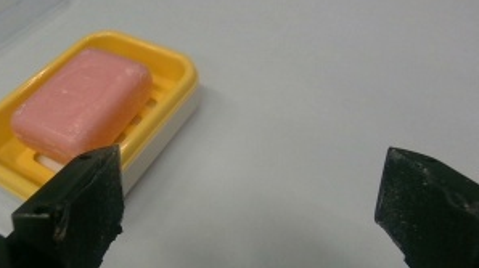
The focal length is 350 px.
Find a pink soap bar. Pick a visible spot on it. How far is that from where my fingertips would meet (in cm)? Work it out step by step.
Where the fingertips would meet: at (242, 172), depth ~ 11.2 cm
Pink soap bar: at (71, 117), depth ~ 19.1 cm
Ahead = object depth - fingertip depth = 19.1 - 11.2 = 7.9 cm
Right of the fingertips ~ -8.7 cm
Down from the fingertips ~ -2.5 cm
Straight-line distance = sqrt(ahead**2 + right**2 + down**2) = sqrt(7.9**2 + (-8.7)**2 + (-2.5)**2) = 12.0 cm
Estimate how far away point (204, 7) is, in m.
0.333
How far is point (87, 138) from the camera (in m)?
0.188
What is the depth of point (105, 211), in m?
0.087
